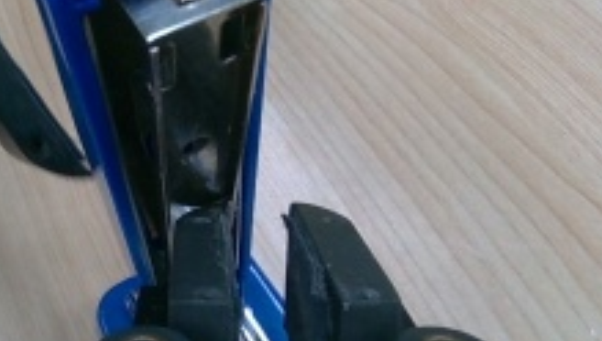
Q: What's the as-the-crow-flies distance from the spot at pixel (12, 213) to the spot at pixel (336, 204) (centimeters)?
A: 10.6
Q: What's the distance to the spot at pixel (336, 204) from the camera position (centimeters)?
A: 19.9
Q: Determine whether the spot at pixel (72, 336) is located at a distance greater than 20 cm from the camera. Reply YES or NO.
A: NO
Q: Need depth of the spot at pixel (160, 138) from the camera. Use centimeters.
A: 8.1
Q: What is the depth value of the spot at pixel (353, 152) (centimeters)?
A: 21.0
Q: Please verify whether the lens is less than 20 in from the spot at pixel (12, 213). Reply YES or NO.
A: YES
